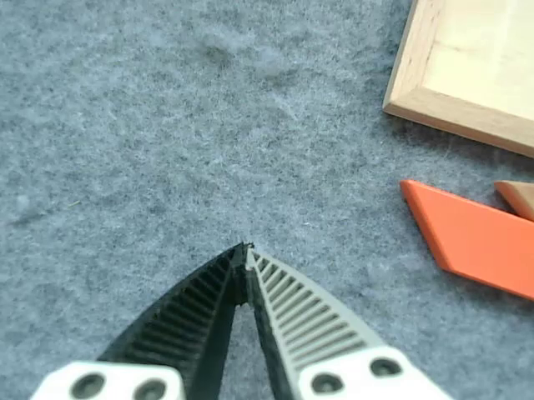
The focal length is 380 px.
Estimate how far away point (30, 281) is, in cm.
13.3
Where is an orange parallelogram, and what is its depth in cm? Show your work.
Pixel: (476, 241)
Edges: (456, 273), (480, 203)
Size in the image = sqrt((480 - 456)**2 + (273 - 203)**2) = 74 px
Physical size ~ 2.5 cm
Distance from the camera = focal length * physical size / size in the image = 380 * 2.5 / 74 = 12.8 cm
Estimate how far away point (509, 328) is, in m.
0.134
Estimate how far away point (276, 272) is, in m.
0.110
